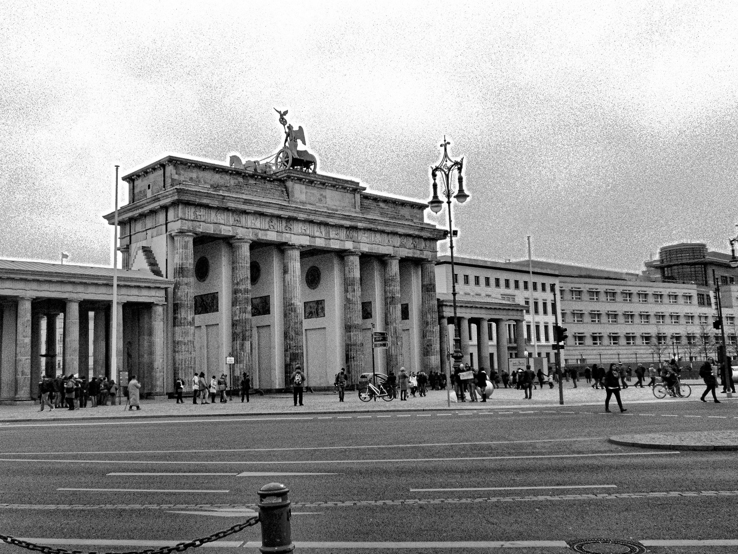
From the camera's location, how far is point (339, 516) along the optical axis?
8.42m

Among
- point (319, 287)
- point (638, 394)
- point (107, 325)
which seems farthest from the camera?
point (319, 287)

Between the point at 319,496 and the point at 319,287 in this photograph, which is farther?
the point at 319,287

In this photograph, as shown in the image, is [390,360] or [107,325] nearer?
[107,325]

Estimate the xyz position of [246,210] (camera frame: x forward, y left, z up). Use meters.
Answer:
(54.95, 8.86, 4.85)

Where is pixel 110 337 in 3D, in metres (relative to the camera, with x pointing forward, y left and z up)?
(51.44, 17.68, -4.13)

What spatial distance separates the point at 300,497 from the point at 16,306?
42.3m

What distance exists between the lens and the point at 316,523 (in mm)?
8106

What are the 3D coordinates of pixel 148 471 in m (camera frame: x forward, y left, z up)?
(12.65, 3.71, -3.26)

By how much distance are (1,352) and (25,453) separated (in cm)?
3387

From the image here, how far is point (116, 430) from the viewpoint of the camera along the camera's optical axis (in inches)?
905

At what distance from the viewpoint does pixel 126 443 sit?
18176 mm

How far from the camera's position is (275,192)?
5847cm

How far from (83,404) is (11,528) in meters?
33.9

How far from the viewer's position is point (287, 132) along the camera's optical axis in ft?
200

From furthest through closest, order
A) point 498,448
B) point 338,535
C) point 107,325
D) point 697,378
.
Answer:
point 697,378
point 107,325
point 498,448
point 338,535

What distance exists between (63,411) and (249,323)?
64.8 feet

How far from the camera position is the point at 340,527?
7892 millimetres

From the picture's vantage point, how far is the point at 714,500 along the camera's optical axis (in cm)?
913

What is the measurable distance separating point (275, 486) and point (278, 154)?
57.5m

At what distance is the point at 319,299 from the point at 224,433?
42.4 m

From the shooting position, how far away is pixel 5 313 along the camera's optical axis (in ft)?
150
